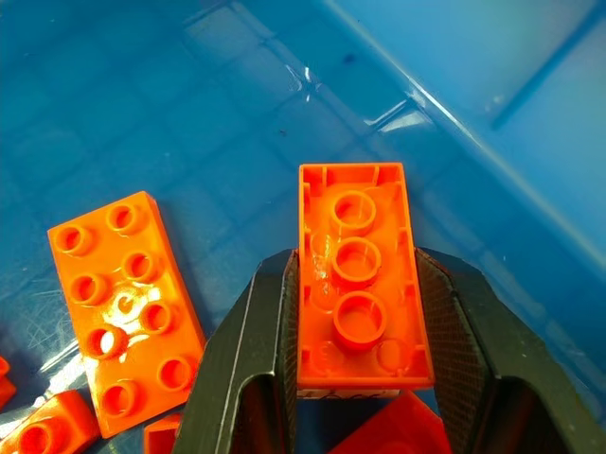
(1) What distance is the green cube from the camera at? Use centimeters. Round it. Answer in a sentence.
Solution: I can't spot any green cube.
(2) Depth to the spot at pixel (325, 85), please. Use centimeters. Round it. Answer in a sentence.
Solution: The depth of the spot at pixel (325, 85) is 14 cm.
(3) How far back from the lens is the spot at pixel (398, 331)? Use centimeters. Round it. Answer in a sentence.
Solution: The image puts the spot at pixel (398, 331) at a depth of 9 cm.
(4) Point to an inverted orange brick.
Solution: (357, 283)
